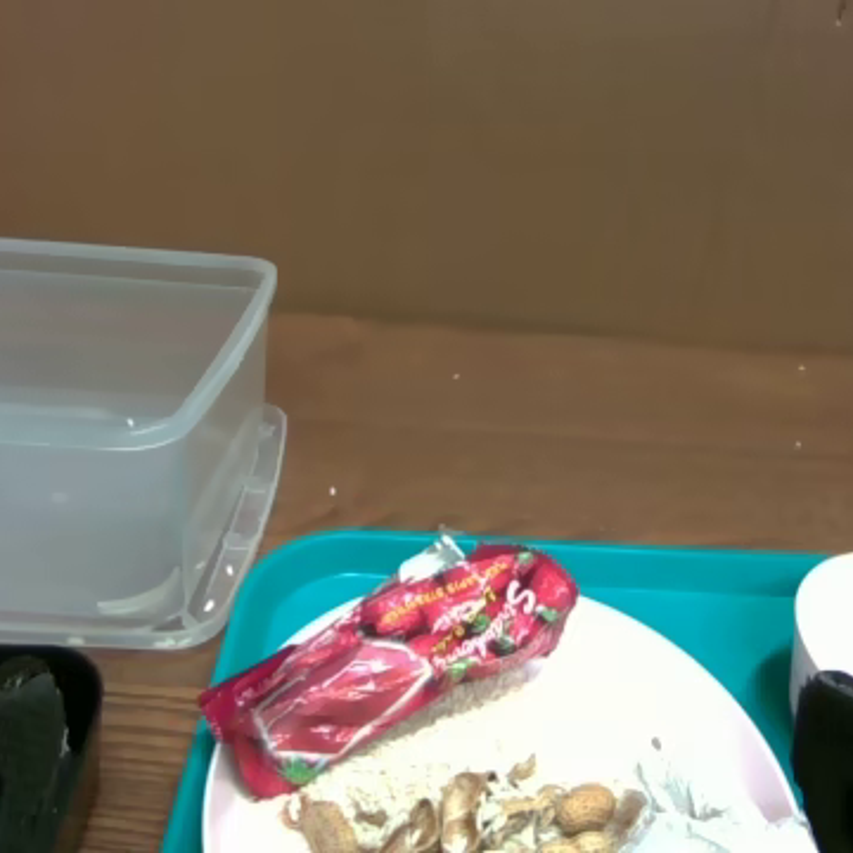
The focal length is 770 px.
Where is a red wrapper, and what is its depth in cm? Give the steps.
Location: (453, 626)
Edge pixels: (231, 745), (559, 569)
Size in the image = sqrt((559 - 231)^2 + (745 - 569)^2) = 372 px
True size ≈ 13.3 cm
Distance = focal length * true size / size in the image = 770 * 13.3 / 372 = 27.5 cm
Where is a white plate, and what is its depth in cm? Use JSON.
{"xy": [674, 707], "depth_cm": 28.5}
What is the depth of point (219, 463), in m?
0.33
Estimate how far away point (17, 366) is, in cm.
44.1
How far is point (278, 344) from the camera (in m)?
0.56
